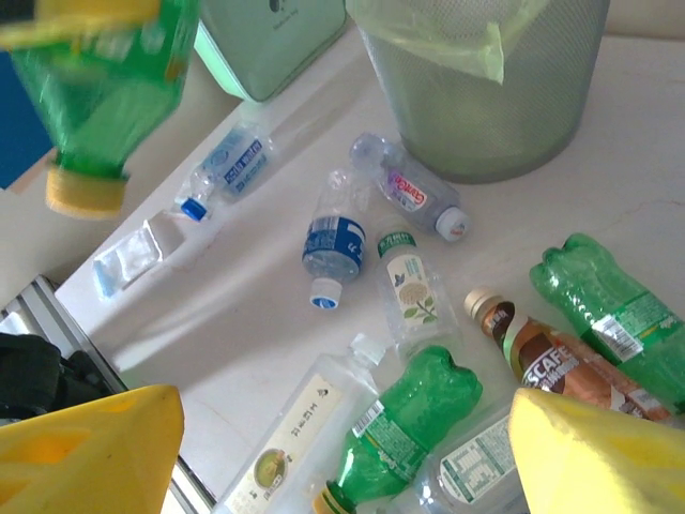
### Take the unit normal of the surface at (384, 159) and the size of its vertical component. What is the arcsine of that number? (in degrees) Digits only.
85

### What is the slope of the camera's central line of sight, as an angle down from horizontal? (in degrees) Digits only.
52

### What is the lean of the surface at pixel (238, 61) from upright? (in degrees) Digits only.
1

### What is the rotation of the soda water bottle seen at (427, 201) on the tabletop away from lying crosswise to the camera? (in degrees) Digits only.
58

